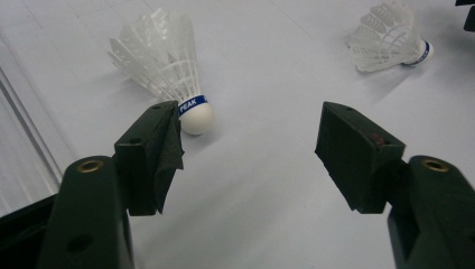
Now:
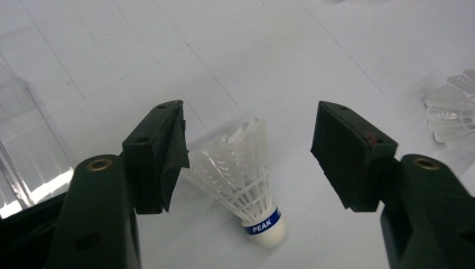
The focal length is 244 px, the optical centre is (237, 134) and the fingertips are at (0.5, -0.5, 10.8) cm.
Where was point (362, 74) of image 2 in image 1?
[292, 23]
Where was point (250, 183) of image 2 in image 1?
[174, 60]
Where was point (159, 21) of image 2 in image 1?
out of view
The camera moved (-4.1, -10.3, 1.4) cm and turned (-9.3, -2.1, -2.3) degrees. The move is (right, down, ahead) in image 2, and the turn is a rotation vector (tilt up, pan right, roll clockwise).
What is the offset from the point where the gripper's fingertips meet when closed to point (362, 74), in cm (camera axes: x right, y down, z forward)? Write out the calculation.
Match in image 1: (292, 23)
Lens distortion: small
Corrected for the turn = (292, 23) rotated by (9.3, 2.1, 2.3) degrees = (313, -28)
Shift in y = -28 - 74 = -102 px
Pixels from centre = -28 - 134 = -162 px
Depth = (focal length × move down - pixels from centre × move ahead) / shift = (244 × (-10.3) - (-162) × 1.4) / (-102) = (-2513.2 - (-226.8)) / (-102) = -2286.4 / (-102) = 22.4 cm
Right of the camera = (x - centre x) × depth / focal length = (362 - 237) × 22.4 / 244 = 11.5 cm
Down from the camera = (y - centre y) × depth / focal length = (74 - 134) × 22.4 / 244 = -5.5 cm
From the fingertips = (right, down, depth) - fingertips = (11.5, -5.5, 22.4) - (0.5, -0.5, 10.8) = (11.0, -5.0, 11.6) cm
Would the fingertips close on that exact spot? no
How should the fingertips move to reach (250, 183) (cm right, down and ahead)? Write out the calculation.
Match in image 1: (174, 60)
Lens distortion: small
Corrected for the turn = (174, 60) rotated by (9.3, 2.1, 2.3) degrees = (184, 12)
Shift in y = 12 - 183 = -171 px
Pixels from centre = 12 - 134 = -122 px
Depth = (focal length × move down - pixels from centre × move ahead) / shift = (244 × (-10.3) - (-122) × 1.4) / (-171) = (-2513.2 - (-170.8)) / (-171) = -2342.4 / (-171) = 13.7 cm
Right of the camera = (x - centre x) × depth / focal length = (250 - 237) × 13.7 / 244 = 0.7 cm
Down from the camera = (y - centre y) × depth / focal length = (183 - 134) × 13.7 / 244 = 2.8 cm
From the fingertips = (right, down, depth) - fingertips = (0.7, 2.8, 13.7) - (0.5, -0.5, 10.8) = (0.2, 3.3, 2.9) cm
Would the fingertips close on that exact spot? no
